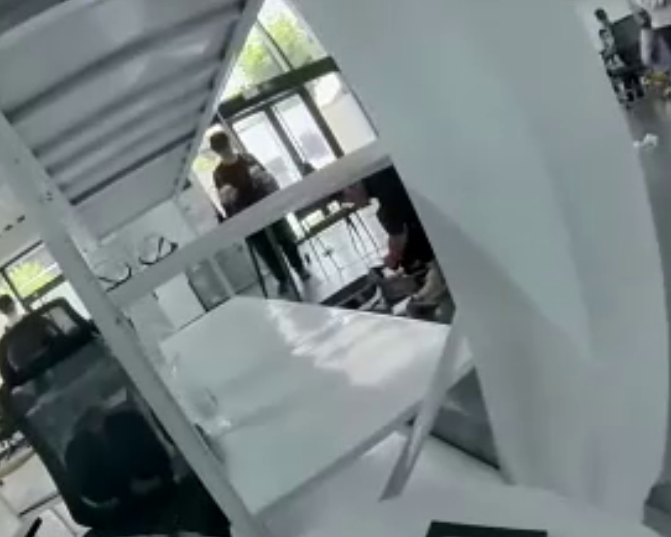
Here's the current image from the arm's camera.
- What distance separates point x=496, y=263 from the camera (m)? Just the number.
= 0.509
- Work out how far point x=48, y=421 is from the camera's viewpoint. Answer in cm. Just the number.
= 83.0
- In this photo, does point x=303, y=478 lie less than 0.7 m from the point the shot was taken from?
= Yep.
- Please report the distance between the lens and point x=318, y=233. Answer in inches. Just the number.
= 159.0
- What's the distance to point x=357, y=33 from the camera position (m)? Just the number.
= 0.482
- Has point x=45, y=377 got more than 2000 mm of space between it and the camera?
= Nope.
